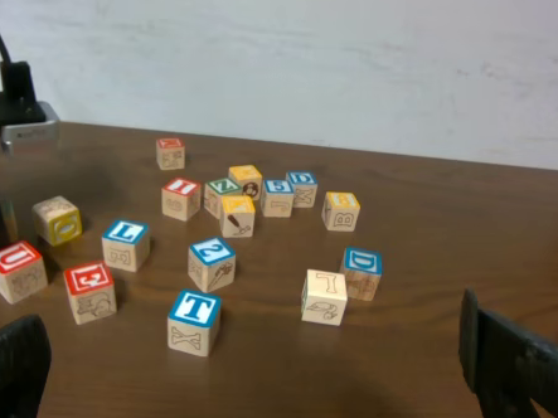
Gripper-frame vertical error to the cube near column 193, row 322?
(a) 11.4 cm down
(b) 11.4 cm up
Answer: (a)
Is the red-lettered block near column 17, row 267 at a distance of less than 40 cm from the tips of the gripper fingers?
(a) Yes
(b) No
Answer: (a)
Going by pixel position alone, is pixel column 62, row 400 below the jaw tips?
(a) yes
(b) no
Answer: (a)
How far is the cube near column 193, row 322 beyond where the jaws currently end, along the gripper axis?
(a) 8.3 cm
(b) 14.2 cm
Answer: (b)
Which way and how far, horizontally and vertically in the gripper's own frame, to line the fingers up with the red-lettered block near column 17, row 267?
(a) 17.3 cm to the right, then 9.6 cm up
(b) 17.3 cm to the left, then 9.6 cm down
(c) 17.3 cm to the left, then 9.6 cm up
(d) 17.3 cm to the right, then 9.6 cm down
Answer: (b)
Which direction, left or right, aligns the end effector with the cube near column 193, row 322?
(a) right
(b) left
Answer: (b)
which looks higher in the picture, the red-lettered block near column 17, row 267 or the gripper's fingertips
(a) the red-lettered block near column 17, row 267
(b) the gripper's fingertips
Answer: (a)
